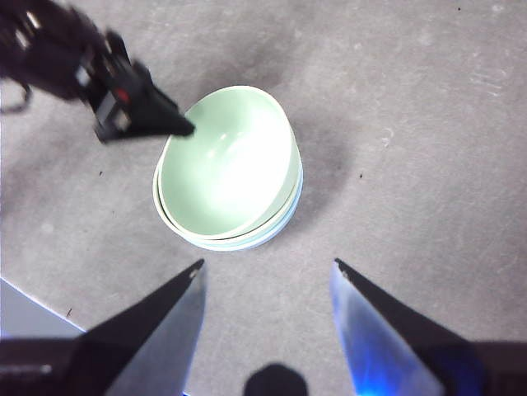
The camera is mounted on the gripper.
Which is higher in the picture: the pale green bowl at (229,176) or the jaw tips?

the pale green bowl at (229,176)

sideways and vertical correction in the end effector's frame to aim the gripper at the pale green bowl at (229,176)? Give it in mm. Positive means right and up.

-42, -47

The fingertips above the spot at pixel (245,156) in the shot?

no

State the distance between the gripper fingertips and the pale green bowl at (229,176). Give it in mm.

258

